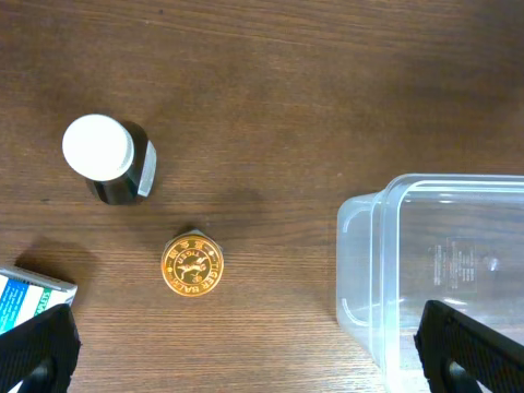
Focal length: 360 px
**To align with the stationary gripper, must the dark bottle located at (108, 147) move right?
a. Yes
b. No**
a

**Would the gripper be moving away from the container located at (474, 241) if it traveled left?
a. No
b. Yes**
b

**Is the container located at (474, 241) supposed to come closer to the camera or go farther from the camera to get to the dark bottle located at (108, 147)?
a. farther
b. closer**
b

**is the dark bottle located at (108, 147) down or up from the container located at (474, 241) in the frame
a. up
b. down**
a

